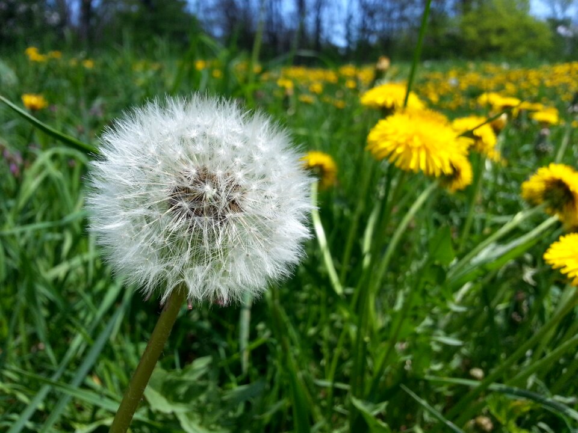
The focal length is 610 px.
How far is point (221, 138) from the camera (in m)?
0.12
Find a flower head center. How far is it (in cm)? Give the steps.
Position in the image: (205, 196)
Endpoints: (168, 196), (242, 196)
Size in the image = 242 − 168 = 74 px
Actual size ≈ 1.4 cm
Depth = focal length × actual size / size in the image = 610 × 1.4 / 74 = 11.5 cm
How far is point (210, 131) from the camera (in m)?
0.12
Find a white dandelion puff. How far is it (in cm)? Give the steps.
Position in the image: (199, 198)
Endpoints: (91, 168), (307, 233)
Size in the image = √((307 − 91)² + (233 − 168)²) = 226 px
Actual size ≈ 4.4 cm
Depth = focal length × actual size / size in the image = 610 × 4.4 / 226 = 11.9 cm
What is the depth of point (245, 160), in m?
0.12
